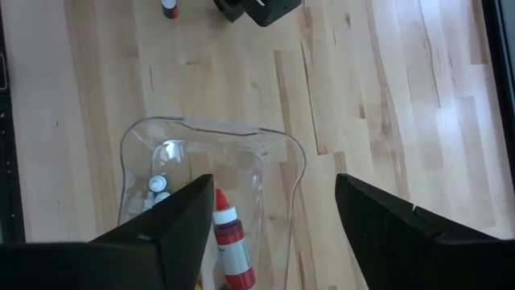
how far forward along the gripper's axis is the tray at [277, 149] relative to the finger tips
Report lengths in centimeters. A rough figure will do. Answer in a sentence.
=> The remaining forward travel before the fingers are even with the tray at [277, 149] is 24 cm.
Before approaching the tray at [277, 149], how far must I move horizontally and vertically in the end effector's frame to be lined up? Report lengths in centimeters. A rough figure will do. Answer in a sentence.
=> In the end effector's frame, pointing the fingers straight at the tray at [277, 149] calls for a shift of 2 cm right and 8 cm down.
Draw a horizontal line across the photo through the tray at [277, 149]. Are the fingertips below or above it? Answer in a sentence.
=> The fingertips appear below the tray at [277, 149] in the photo.
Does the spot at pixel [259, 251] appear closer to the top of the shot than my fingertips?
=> No.
